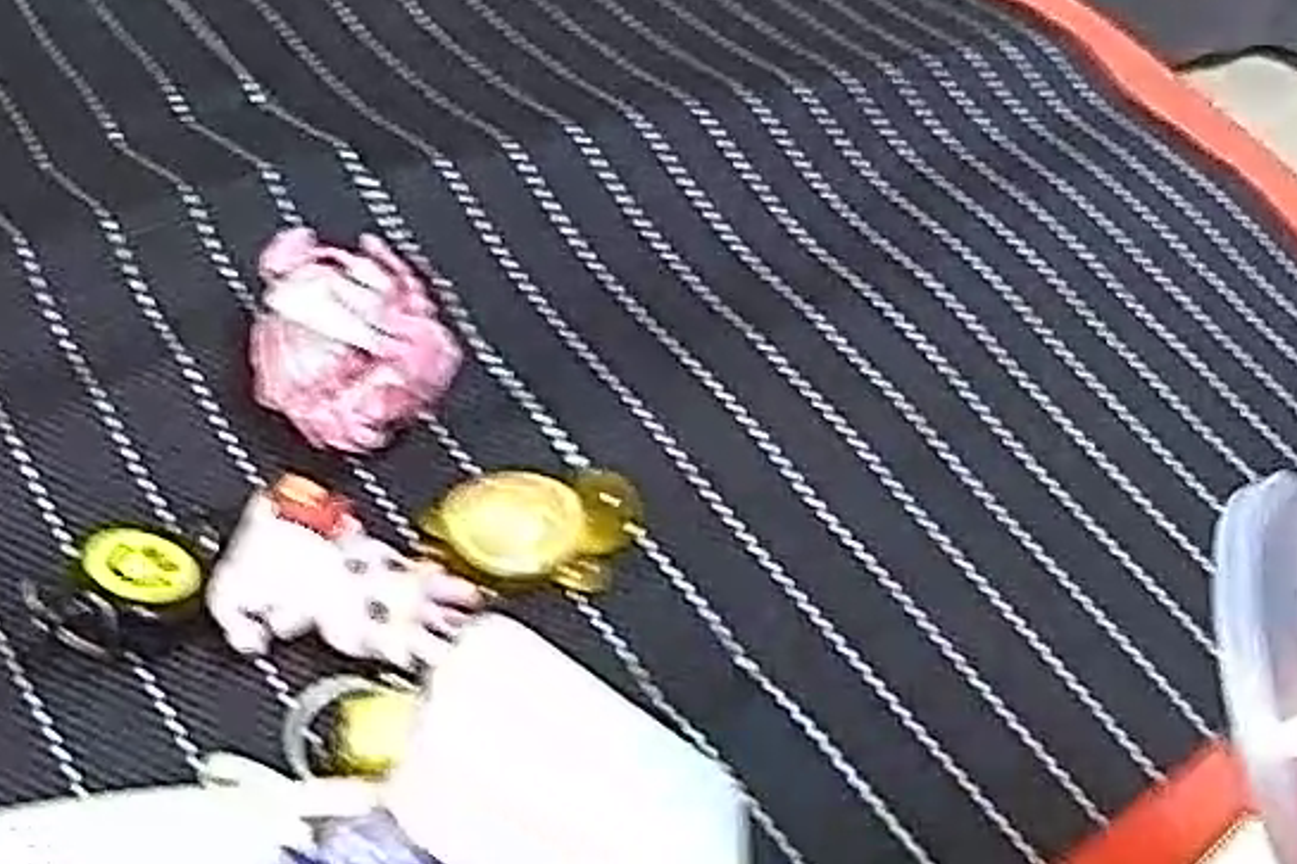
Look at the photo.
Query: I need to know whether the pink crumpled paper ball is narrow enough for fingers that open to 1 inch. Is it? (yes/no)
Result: no
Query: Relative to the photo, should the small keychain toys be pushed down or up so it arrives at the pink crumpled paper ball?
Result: up
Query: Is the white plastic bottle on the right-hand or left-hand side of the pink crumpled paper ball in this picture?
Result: right
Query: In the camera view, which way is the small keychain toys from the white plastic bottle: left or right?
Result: left
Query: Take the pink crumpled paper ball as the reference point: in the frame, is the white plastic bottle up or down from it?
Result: down
